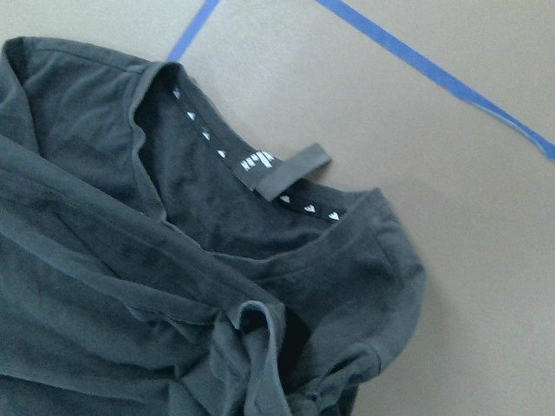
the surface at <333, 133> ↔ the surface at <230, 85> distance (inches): 3.4
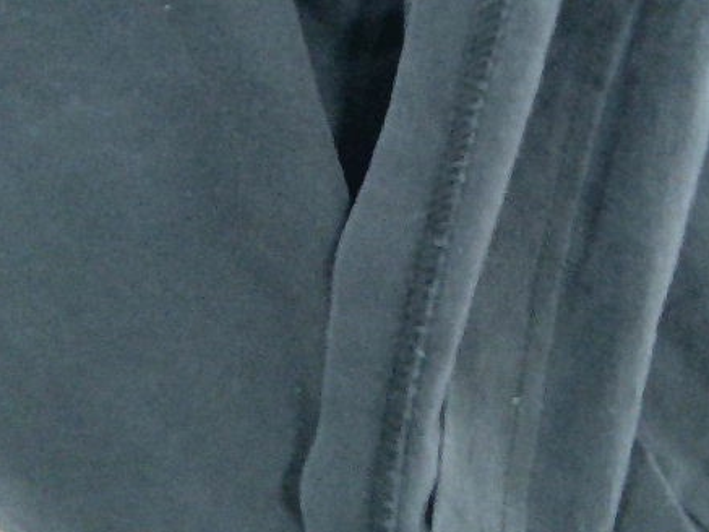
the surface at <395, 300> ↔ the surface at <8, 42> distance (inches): 3.9
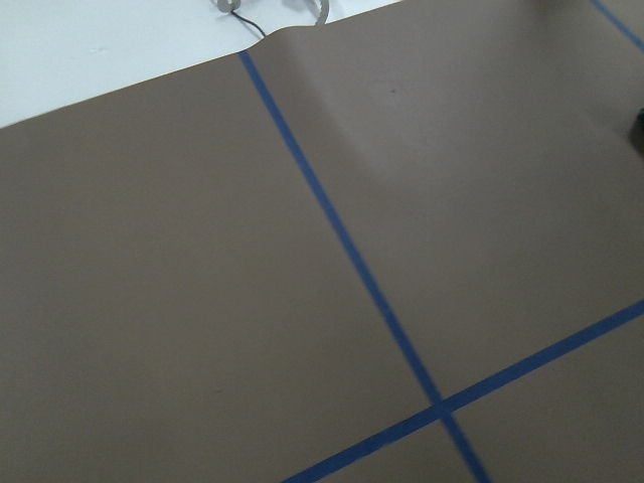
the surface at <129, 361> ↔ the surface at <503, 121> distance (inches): 15.7
